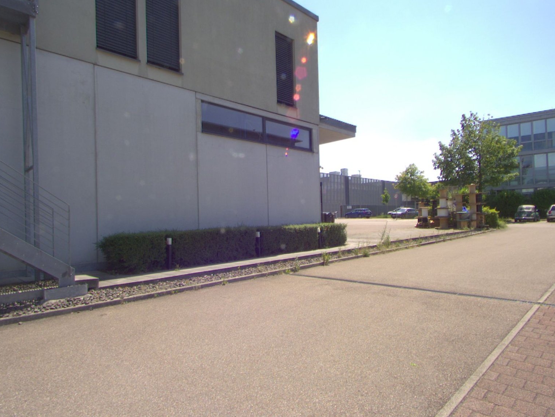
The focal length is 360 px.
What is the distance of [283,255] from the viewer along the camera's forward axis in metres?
10.8

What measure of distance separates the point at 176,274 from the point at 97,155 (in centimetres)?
357

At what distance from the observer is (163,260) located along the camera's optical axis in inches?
336

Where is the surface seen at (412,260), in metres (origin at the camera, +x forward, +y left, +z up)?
(10.92, -4.09, -1.51)

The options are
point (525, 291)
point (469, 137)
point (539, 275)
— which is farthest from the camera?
point (469, 137)

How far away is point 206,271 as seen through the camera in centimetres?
808

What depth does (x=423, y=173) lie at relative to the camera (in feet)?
152

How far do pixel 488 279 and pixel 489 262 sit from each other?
9.78ft

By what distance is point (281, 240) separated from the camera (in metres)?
11.3

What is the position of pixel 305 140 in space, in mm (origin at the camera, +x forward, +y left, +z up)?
(14963, -1177, 2723)

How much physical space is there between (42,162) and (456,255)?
11938 millimetres

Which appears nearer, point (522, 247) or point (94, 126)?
point (94, 126)

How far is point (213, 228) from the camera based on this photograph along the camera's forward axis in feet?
31.8

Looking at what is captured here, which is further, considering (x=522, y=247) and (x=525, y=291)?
(x=522, y=247)

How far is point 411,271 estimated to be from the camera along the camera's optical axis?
28.7 ft

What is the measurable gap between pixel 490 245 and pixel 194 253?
1214cm

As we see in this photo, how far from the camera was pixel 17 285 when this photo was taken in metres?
6.01

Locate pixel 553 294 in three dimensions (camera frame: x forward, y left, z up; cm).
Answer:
(610, -466, -139)

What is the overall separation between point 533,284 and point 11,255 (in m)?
9.70

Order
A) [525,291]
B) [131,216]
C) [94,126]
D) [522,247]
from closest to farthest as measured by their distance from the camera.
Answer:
1. [525,291]
2. [94,126]
3. [131,216]
4. [522,247]

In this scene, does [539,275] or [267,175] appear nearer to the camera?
[539,275]

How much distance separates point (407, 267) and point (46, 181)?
898cm

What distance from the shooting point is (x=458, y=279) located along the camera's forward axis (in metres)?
7.65
